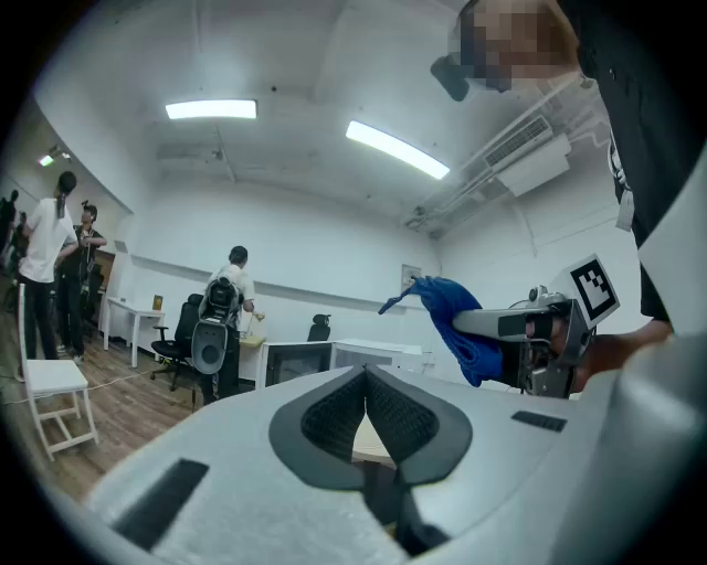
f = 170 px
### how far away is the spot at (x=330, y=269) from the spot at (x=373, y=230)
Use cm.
About 105.9 cm, straight-line.

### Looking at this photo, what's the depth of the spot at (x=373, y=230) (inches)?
Close to 111.0 in.

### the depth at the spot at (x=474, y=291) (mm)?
It's 2286 mm away.

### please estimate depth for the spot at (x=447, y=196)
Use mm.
That's 2329 mm.

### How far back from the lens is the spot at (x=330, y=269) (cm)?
247.0 cm, roughly.

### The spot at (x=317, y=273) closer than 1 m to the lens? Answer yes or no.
No

